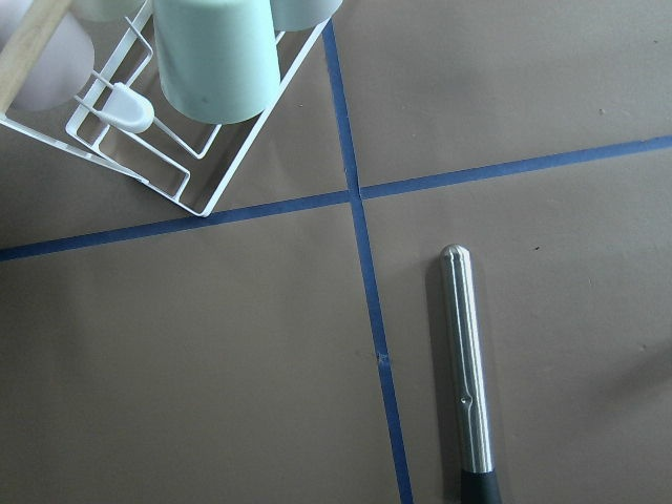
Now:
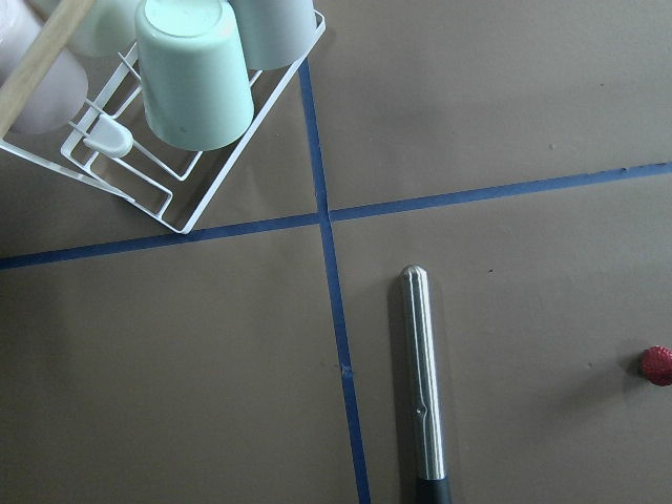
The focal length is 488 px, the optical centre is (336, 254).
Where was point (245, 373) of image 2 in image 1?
[274, 364]
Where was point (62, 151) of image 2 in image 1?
[67, 129]
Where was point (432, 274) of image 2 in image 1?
[473, 254]
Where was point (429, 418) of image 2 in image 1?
[475, 408]
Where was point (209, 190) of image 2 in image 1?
[229, 168]
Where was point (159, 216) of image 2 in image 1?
[176, 198]
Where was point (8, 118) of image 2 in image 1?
[10, 89]
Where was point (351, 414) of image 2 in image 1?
[389, 405]
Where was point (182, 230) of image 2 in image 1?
[201, 213]
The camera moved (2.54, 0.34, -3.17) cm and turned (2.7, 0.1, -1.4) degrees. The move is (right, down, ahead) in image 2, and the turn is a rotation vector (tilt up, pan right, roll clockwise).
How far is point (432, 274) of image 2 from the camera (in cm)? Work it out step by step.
Same point in image 1: (473, 254)
Lens distortion: small
With the camera's turn undone = (473, 254) rotated by (-2.7, -0.1, 1.4) degrees = (472, 280)
Disparity in x = 472 − 432 = 40 px
Pixels from centre = 472 − 336 = 136 px
Depth = (focal length × move right − pixels from centre × move ahead) ÷ disparity = (488 × 2.54 − 136 × (-3.17)) ÷ 40 = (1239.52 − (-431.12)) ÷ 40 = 1670.64 ÷ 40 = 41.8 cm
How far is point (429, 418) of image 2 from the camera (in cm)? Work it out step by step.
Same point in image 1: (475, 408)
Lens distortion: small
With the camera's turn undone = (475, 408) rotated by (-2.7, -0.1, 1.4) degrees = (472, 437)
Disparity in x = 472 − 429 = 43 px
Pixels from centre = 472 − 336 = 136 px
Depth = (focal length × move right − pixels from centre × move ahead) ÷ disparity = (488 × 2.54 − 136 × (-3.17)) ÷ 43 = (1239.52 − (-431.12)) ÷ 43 = 1670.64 ÷ 43 = 38.9 cm
